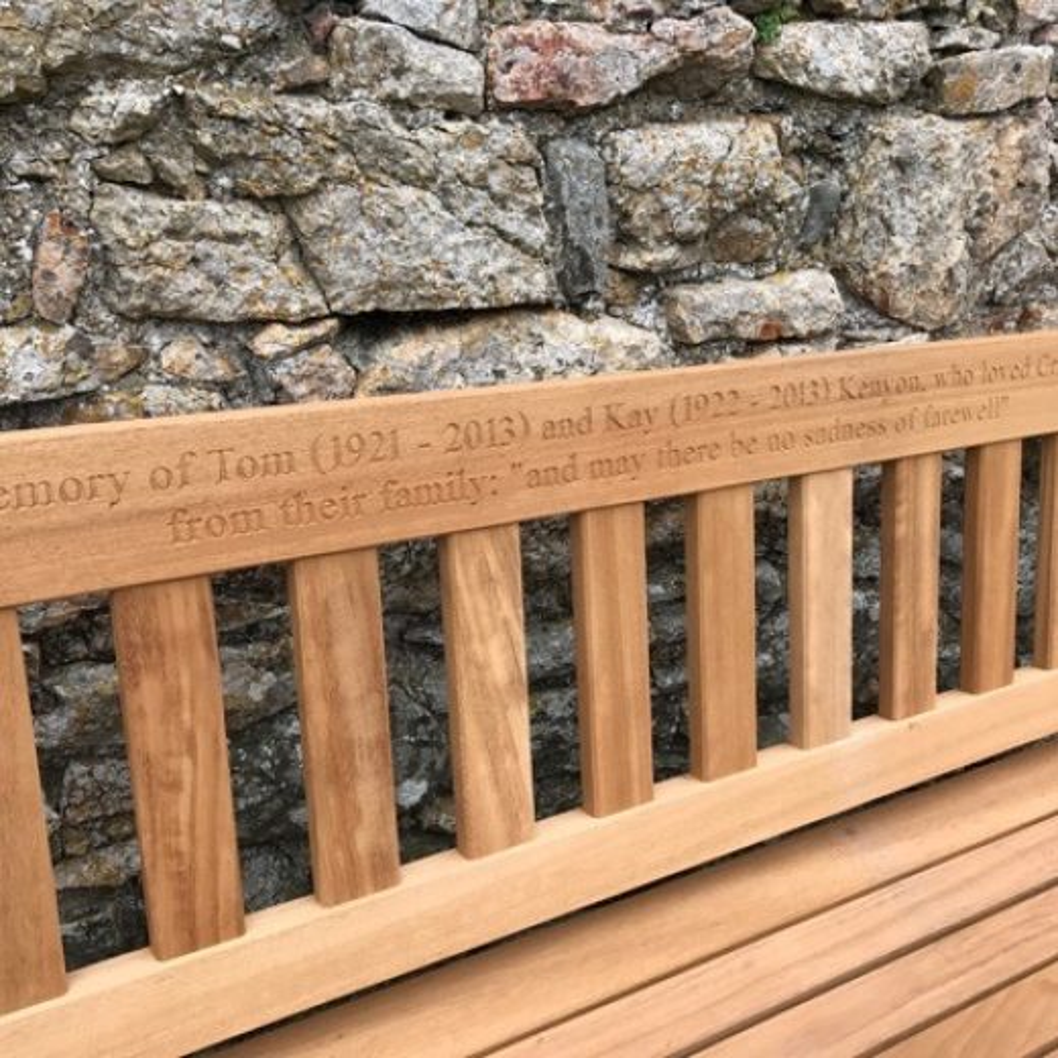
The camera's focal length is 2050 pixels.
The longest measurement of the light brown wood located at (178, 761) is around 0.3 m.
